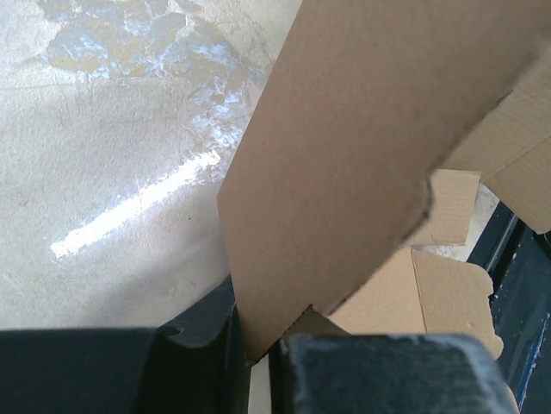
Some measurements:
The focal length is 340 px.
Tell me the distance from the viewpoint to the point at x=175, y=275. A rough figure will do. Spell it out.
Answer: one hundred sixty-six millimetres
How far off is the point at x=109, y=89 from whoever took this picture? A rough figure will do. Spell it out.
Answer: one hundred seventy-one millimetres
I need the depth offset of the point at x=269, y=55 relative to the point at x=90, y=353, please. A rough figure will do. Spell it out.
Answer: one hundred ninety-eight millimetres
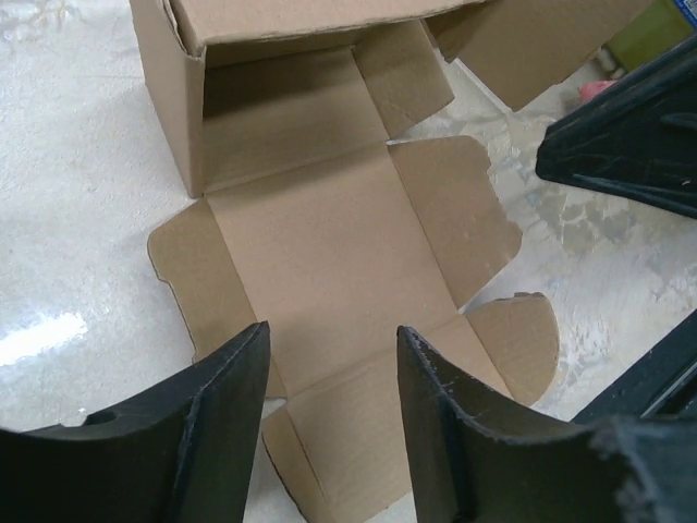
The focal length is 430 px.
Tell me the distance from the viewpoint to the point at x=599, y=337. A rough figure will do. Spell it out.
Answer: two hundred fifty-nine millimetres
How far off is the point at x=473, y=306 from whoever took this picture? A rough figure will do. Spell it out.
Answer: two hundred thirty millimetres
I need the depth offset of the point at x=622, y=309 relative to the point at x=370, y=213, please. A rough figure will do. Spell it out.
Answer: fifty millimetres
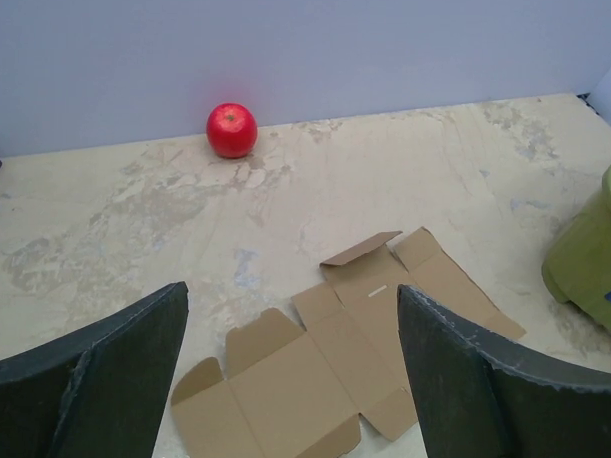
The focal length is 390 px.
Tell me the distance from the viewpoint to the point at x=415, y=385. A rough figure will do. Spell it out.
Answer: one hundred twenty-two millimetres
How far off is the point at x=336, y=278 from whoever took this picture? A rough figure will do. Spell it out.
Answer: four hundred ninety-five millimetres
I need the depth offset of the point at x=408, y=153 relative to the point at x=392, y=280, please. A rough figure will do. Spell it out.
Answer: one hundred forty-eight millimetres
